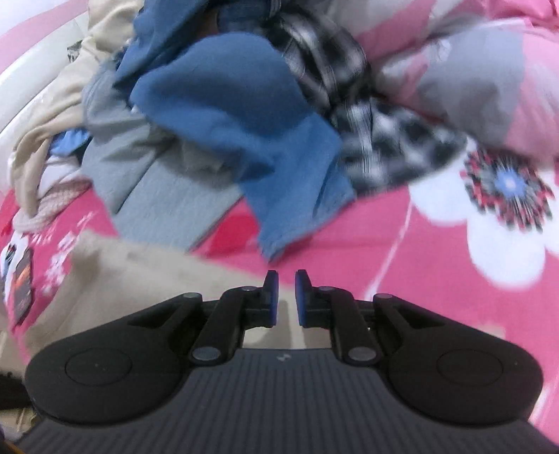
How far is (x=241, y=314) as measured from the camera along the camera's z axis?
3.26 inches

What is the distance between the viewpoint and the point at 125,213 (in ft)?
0.904

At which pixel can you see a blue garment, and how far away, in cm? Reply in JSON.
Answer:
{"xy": [244, 118], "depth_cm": 23.6}

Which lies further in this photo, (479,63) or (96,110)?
(96,110)

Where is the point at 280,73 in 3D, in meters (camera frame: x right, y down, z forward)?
(0.000, -0.143, 0.218)

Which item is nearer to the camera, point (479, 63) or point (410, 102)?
point (479, 63)

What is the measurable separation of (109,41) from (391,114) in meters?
0.586

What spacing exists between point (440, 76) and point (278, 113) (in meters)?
0.174

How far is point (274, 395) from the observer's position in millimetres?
46

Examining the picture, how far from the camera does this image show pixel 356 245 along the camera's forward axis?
0.211 meters

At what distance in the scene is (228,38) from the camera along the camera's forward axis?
19.6cm

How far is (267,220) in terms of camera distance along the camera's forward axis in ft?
0.738

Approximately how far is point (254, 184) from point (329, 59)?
15.6 cm

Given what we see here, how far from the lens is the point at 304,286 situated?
107 millimetres

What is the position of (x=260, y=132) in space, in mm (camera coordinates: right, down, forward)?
(-20, -95, 255)

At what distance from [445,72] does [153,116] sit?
11.34 inches

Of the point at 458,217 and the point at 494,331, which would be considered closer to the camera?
the point at 494,331

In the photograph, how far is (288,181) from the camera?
24.2cm
